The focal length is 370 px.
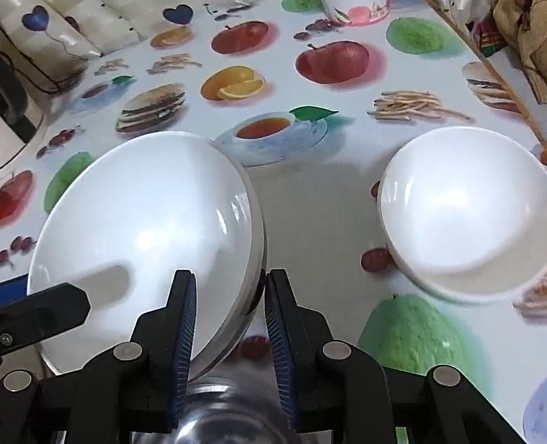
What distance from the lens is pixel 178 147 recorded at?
0.151 metres

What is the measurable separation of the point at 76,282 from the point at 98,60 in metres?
0.552

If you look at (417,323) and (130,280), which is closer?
(130,280)

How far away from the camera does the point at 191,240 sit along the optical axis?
16.8 centimetres

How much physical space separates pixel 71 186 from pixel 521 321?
27.1 centimetres

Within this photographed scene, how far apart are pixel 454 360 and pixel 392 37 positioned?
34.6 cm

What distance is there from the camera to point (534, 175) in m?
0.177

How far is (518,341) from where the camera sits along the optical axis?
0.183 metres

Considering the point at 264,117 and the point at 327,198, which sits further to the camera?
the point at 264,117

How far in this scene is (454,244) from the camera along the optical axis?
0.225m

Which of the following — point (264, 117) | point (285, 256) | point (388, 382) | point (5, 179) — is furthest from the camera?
point (5, 179)

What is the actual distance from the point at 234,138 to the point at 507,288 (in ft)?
0.883

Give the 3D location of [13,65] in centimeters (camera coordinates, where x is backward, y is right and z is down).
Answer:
(-47.1, -44.6, -26.8)

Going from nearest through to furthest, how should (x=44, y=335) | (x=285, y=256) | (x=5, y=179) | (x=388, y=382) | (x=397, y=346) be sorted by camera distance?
(x=388, y=382) → (x=44, y=335) → (x=397, y=346) → (x=285, y=256) → (x=5, y=179)

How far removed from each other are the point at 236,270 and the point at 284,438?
0.121 m

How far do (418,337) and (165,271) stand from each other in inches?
6.08

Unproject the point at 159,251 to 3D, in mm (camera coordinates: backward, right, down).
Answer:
(-174, -56, 15)

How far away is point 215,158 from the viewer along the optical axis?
0.145m

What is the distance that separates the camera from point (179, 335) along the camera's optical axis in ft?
0.286

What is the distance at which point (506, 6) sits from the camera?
0.435m

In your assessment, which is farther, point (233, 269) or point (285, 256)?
point (285, 256)

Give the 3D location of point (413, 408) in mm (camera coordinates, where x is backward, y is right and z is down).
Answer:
(-70, 33, 42)

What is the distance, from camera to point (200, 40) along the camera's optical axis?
47.5 cm
